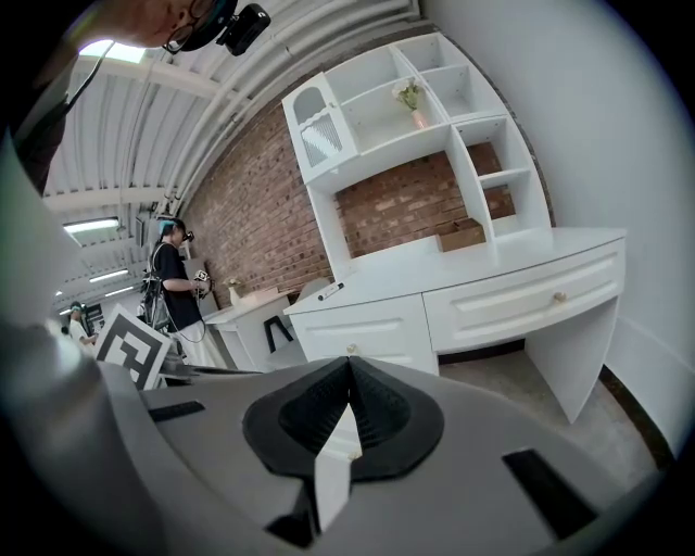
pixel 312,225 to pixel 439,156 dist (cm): 93.8
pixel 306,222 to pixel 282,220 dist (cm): 24.1
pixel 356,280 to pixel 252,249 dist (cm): 130.5
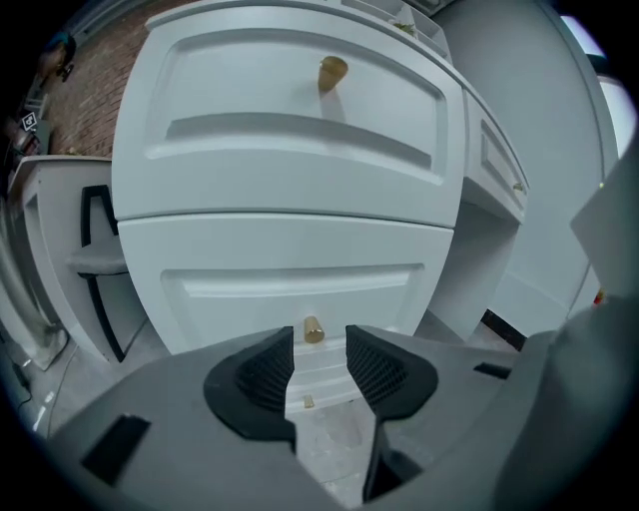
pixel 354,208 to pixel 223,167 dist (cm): 10.8
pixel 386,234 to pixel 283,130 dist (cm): 12.7
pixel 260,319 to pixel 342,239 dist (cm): 11.8
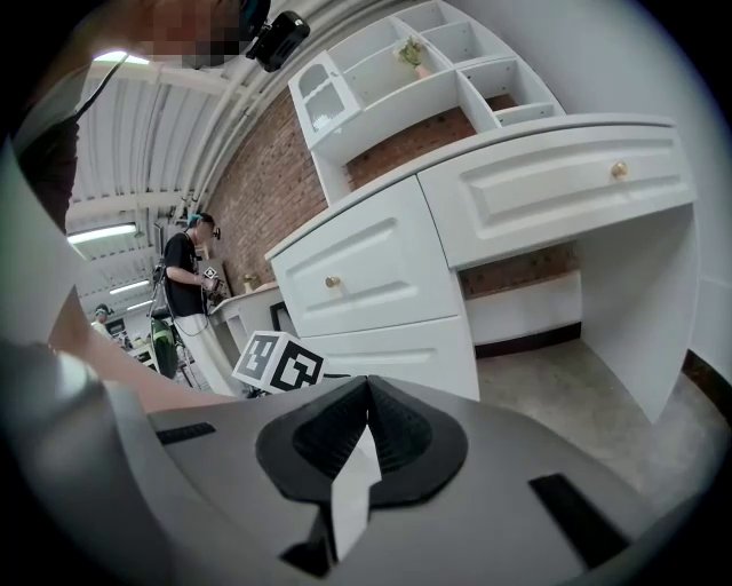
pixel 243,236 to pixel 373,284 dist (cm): 201.7
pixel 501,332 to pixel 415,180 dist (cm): 89.8
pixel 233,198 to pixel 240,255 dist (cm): 69.6
